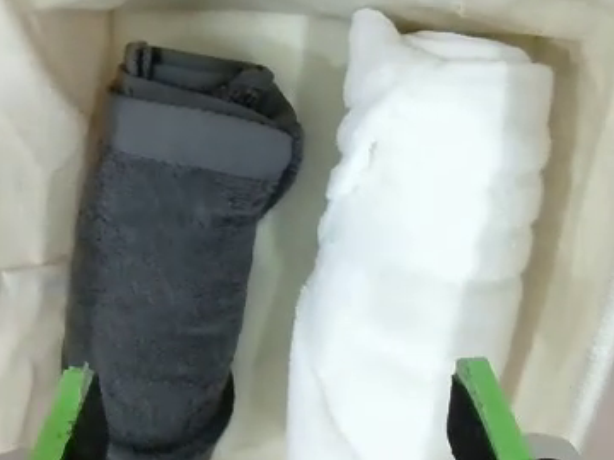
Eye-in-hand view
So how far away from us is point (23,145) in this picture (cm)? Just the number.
22.6

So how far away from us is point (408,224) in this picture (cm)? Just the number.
21.1

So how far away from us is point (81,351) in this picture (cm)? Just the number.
25.0

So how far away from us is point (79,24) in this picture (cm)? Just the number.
23.7

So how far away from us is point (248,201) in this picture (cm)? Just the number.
23.4

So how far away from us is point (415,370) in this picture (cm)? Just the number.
22.1

